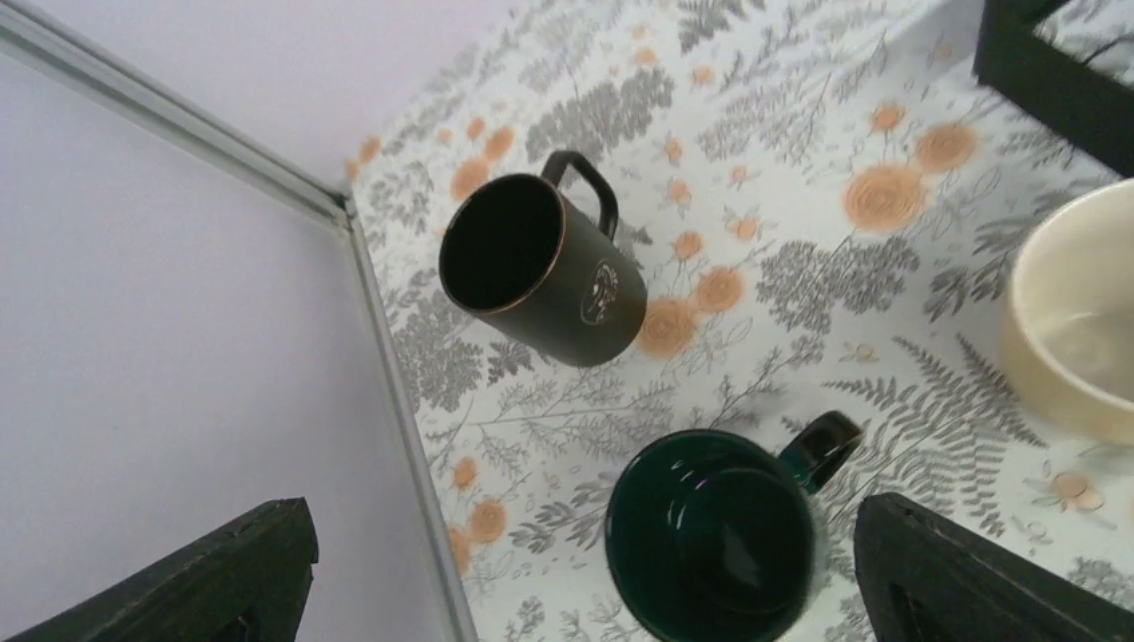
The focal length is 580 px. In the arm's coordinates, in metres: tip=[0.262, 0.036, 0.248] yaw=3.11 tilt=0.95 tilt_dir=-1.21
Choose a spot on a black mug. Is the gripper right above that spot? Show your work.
Black mug: at (522, 233)
Going straight down, the gripper lands at: (807, 556)
Error right in the image ≈ -0.126 m
Error up in the image ≈ 0.184 m
Image right, in the arm's axes = (cos(yaw), sin(yaw)) = (cos(3.11), sin(3.11)) = (-1.000, 0.032)
Image up, in the arm's axes = (-sin(yaw), cos(yaw)) = (-0.032, -1.000)
Move = error right × image right + error up × image up = -0.126 × (-1.000, 0.032) + 0.184 × (-0.032, -1.000) = (0.120, -0.188) m
Target = tip + move = (0.262, 0.036) + (0.120, -0.188) = (0.382, -0.152) m
Length of the move = √(0.120² + (-0.188)²) = 0.223 m
Lined up (within 0.02 m)? 0.223 ≥ 0.02, so no
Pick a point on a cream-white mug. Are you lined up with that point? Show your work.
Cream-white mug: at (1069, 317)
Going straight down, the gripper lands at: (807, 556)
Error right in the image ≈ 0.129 m
Error up in the image ≈ 0.098 m
Image right, in the arm's axes = (cos(yaw), sin(yaw)) = (cos(3.11), sin(3.11)) = (-1.000, 0.032)
Image up, in the arm's axes = (-sin(yaw), cos(yaw)) = (-0.032, -1.000)
Move = error right × image right + error up × image up = 0.129 × (-1.000, 0.032) + 0.098 × (-0.032, -1.000) = (-0.132, -0.094) m
Target = tip + move = (0.262, 0.036) + (-0.132, -0.094) = (0.130, -0.058) m
Length of the move = √((-0.132)² + (-0.094)²) = 0.162 m
Lined up (within 0.02 m)? 0.162 ≥ 0.02, so no
